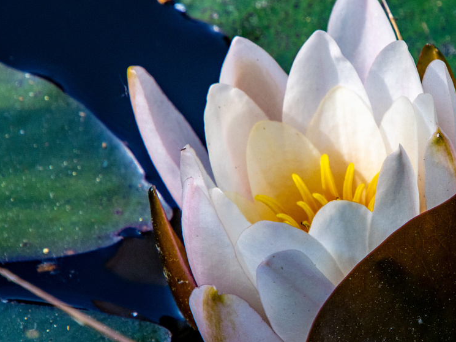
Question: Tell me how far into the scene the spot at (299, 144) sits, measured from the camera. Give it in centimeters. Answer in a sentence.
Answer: Looking through the camera, the spot at (299, 144) is about 20.6 cm away.

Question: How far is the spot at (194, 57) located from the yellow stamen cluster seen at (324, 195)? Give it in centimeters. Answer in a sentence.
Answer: The direct distance between the spot at (194, 57) and the yellow stamen cluster seen at (324, 195) works out to 8.5 cm.

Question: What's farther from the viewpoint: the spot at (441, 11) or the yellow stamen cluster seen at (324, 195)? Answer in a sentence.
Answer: Of the spot at (441, 11) and the yellow stamen cluster seen at (324, 195), the camera is farther from the spot at (441, 11).

